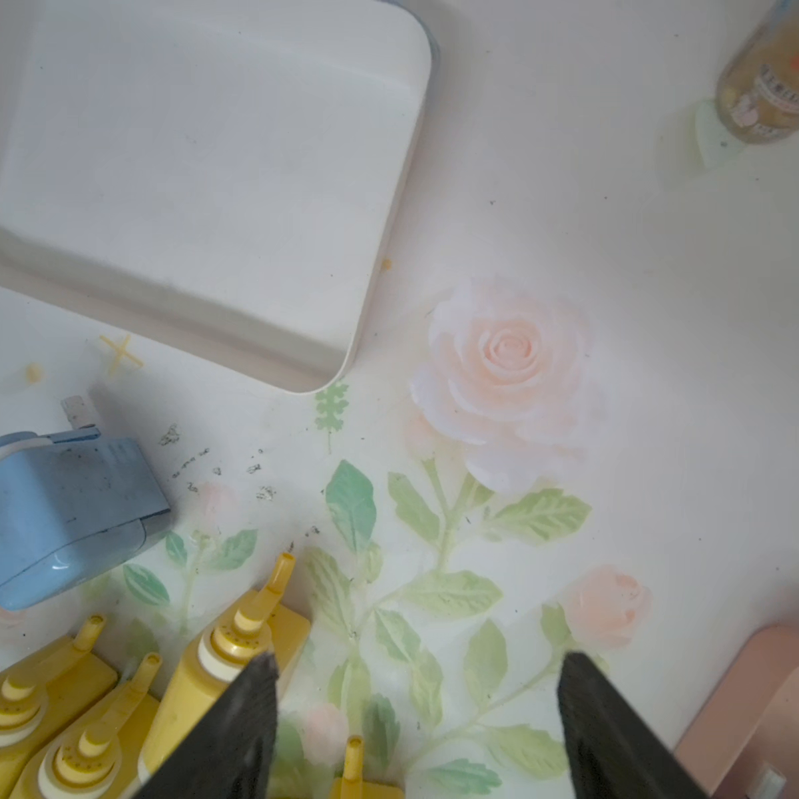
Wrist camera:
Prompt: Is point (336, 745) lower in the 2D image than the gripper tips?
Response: Yes.

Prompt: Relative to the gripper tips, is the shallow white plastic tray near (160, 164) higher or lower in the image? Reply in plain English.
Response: The shallow white plastic tray near (160, 164) is higher in the image.

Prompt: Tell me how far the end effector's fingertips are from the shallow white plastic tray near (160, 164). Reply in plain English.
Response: My estimate: 30.7 centimeters.

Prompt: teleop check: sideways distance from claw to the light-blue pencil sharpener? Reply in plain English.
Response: 17.6 centimeters left.

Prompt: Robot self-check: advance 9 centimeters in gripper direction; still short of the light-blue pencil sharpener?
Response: Yes

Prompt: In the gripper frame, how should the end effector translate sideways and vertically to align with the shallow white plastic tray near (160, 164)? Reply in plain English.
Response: The gripper should go 16.0 centimeters left and 9.4 centimeters up.

